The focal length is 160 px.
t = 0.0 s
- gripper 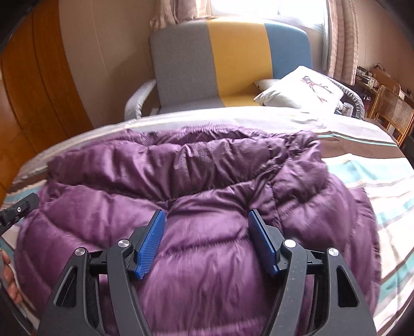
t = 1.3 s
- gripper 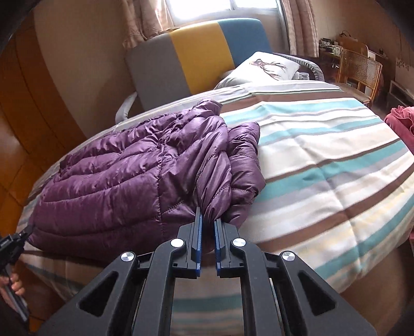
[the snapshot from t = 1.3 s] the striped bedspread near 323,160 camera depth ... 19.3 centimeters
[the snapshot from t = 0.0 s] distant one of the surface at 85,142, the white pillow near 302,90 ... the white pillow near 302,90
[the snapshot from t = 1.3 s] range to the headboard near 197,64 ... 93.8 centimeters
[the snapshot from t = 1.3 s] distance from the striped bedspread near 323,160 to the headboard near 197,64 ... 107.9 centimeters
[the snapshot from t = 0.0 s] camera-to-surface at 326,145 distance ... 22.5 centimeters
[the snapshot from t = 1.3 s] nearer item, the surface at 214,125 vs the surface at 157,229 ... the surface at 157,229
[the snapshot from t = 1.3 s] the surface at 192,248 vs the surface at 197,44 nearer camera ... the surface at 192,248
